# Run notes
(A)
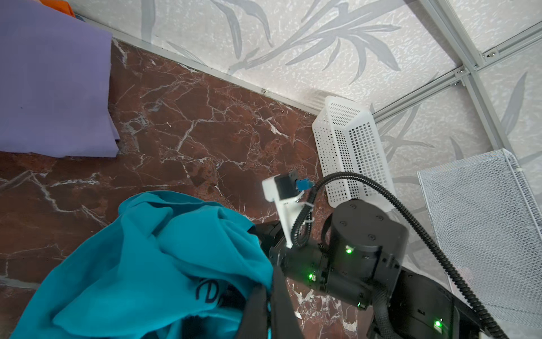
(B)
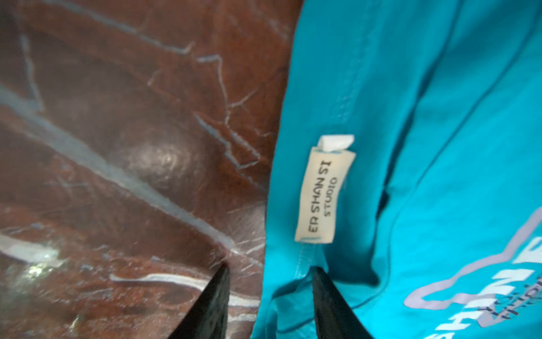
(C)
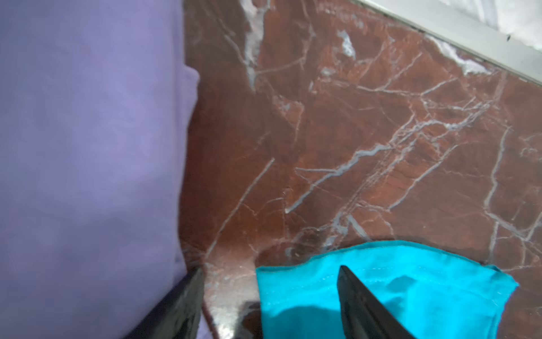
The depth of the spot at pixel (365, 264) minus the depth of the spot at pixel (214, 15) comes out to 2.1 cm.
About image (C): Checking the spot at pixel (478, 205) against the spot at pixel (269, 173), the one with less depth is the spot at pixel (269, 173).
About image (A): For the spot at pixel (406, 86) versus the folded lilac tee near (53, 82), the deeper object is the spot at pixel (406, 86).
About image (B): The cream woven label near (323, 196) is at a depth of 7.5 cm.
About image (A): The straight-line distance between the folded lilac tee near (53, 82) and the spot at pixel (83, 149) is 9.0 cm.
